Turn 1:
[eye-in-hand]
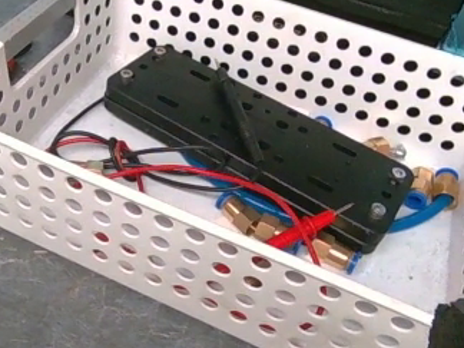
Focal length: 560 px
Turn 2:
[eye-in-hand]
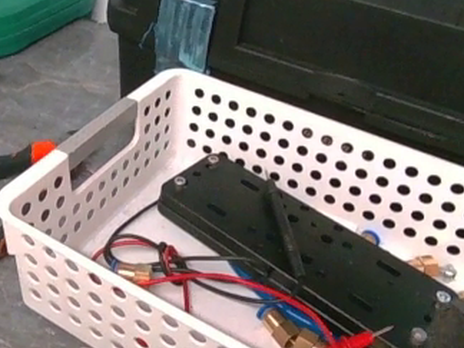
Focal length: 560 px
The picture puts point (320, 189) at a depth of 16.8 inches.
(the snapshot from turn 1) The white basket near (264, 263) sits 9.4 inches from the camera.
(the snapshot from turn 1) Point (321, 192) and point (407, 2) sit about 5.1 inches from each other.
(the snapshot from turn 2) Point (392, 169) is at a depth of 15.5 inches.
